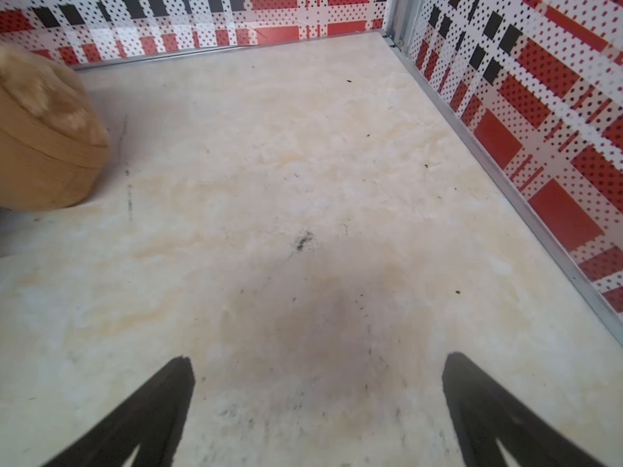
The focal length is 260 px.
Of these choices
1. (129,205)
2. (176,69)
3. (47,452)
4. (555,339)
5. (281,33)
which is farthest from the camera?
(281,33)

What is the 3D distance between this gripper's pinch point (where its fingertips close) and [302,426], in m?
0.096

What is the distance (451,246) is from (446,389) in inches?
6.41

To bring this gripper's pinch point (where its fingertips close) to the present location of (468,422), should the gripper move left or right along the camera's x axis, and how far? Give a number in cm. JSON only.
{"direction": "right", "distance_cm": 4.8}

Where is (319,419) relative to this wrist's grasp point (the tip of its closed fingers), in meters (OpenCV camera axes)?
(0.004, 0.062, 0.073)

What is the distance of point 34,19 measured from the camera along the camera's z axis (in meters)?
0.348

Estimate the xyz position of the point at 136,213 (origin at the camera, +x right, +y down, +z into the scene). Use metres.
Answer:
(-0.161, -0.018, 0.242)

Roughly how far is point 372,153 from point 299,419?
0.789 ft

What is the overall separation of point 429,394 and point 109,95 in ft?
1.466

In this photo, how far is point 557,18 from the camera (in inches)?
9.60

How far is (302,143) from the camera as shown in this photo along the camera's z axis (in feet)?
0.967

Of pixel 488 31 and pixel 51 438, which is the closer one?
pixel 51 438

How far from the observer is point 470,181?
0.894ft

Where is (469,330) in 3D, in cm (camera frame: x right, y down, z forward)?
(12.0, 6.9, 19.8)

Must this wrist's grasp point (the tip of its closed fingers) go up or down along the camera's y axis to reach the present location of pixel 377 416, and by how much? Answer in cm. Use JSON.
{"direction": "down", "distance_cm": 6.1}

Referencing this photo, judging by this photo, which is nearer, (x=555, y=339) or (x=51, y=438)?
(x=51, y=438)

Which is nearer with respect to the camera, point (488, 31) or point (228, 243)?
point (228, 243)

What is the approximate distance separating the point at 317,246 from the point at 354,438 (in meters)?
0.129

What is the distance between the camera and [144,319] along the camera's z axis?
19.7 centimetres

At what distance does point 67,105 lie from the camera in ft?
0.624

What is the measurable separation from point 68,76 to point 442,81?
44.8 centimetres

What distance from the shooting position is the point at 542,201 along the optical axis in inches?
11.31

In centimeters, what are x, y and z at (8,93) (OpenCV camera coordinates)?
(-19.4, -8.4, 16.8)

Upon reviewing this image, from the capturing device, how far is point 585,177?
24.6 centimetres

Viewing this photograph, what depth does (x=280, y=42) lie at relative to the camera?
1.442ft

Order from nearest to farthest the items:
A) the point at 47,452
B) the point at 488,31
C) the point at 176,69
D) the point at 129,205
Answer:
the point at 47,452, the point at 129,205, the point at 488,31, the point at 176,69

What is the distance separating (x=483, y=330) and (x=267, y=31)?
483 mm
